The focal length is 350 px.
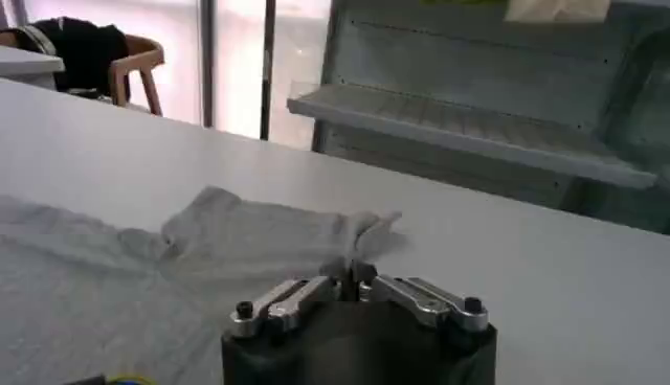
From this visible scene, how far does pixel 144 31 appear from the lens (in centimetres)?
167.6

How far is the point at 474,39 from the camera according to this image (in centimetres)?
109.4

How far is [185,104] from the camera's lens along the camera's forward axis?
5.953 ft

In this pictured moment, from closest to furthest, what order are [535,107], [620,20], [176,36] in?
[535,107]
[620,20]
[176,36]

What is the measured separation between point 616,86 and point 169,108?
192.7 cm

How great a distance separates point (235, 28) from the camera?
1.533 m

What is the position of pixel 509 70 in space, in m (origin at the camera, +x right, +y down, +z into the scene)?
(0.544, -0.411, 1.100)

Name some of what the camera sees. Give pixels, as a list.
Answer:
- sleeve (261, 241)

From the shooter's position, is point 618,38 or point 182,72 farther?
point 182,72

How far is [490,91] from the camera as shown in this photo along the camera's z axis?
0.869 metres

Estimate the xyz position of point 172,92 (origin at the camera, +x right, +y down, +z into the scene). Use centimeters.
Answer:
(-87.8, -56.1, 181.4)

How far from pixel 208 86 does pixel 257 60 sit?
1.013 feet

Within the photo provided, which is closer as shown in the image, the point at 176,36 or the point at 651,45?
the point at 651,45

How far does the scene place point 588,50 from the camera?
101.8 cm

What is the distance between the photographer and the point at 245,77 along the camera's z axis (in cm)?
162.4

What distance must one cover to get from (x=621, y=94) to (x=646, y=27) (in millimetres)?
175

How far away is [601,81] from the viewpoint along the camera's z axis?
103.2 centimetres

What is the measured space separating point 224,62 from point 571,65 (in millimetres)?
1395
